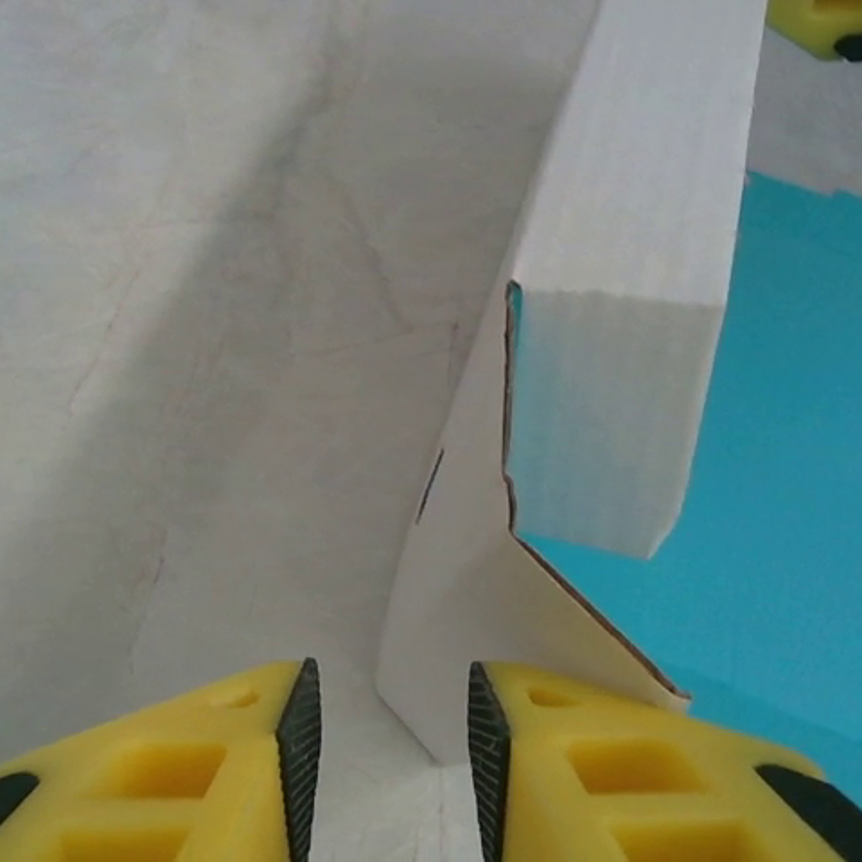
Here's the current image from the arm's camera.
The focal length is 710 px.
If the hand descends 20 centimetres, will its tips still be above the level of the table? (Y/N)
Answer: N.
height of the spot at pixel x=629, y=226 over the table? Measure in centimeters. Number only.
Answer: 13.2
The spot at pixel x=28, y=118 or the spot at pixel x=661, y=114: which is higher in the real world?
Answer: spot at pixel x=661, y=114
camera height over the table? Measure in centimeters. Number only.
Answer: 19.6
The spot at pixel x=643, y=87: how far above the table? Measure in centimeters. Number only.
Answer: 13.1
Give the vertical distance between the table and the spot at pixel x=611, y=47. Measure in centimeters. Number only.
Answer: 12.9
